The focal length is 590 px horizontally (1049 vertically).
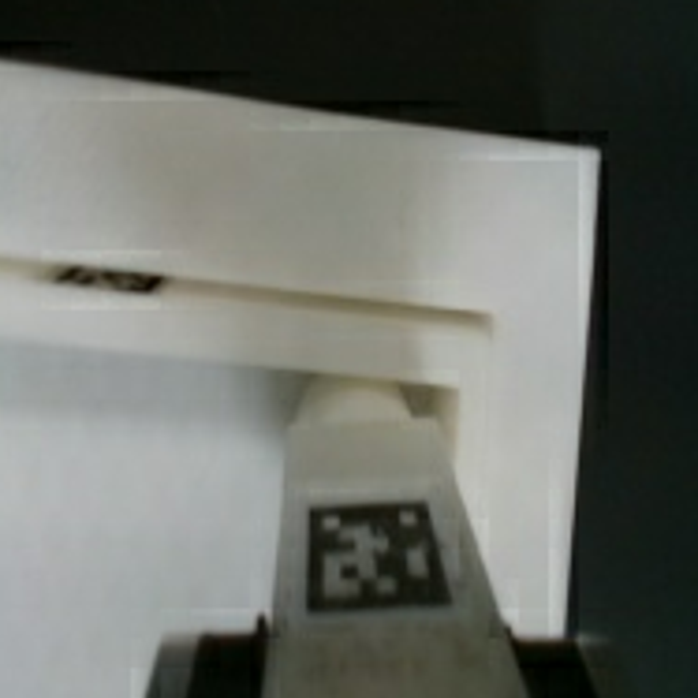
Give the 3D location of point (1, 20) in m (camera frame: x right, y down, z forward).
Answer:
(-0.078, -0.042, 0.134)

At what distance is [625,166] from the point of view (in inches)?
5.78

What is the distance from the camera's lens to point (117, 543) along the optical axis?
0.479 feet

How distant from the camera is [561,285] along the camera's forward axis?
0.122 m

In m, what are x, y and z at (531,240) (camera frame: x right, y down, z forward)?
(0.037, -0.012, 0.120)

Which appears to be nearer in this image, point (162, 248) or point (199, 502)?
point (162, 248)

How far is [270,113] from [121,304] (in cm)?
3.6

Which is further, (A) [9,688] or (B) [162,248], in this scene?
(A) [9,688]

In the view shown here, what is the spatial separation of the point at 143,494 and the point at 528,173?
9.9 centimetres

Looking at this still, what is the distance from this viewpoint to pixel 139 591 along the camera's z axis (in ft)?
0.485

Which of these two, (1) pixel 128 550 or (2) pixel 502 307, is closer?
(2) pixel 502 307

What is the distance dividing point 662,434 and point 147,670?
0.137m

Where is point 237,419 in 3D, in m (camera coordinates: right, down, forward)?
(-0.028, 0.010, 0.145)

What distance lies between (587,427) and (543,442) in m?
0.035

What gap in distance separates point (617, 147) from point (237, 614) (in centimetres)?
11.5

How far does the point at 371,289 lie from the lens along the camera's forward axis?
0.119 m

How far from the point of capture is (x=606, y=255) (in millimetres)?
149

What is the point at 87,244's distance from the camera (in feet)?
0.375

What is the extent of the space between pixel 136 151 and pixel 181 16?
3.2 cm

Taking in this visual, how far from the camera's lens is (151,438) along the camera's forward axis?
144 millimetres

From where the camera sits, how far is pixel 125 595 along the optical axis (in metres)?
0.148
